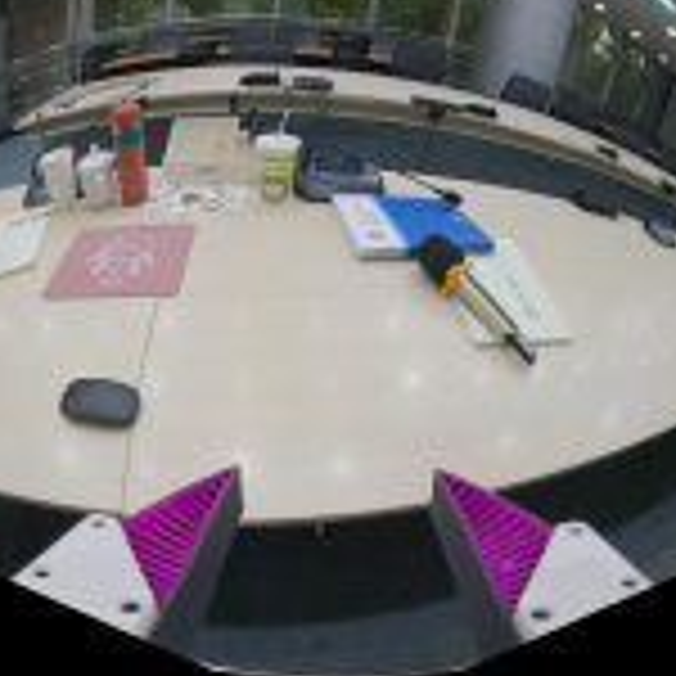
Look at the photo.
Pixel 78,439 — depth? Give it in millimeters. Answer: 376mm
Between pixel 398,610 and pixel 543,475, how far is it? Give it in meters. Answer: 0.786m
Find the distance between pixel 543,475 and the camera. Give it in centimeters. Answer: 42.7cm
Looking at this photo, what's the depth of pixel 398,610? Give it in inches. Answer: 36.1in
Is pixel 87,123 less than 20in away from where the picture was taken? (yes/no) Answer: No
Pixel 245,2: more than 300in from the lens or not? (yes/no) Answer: No
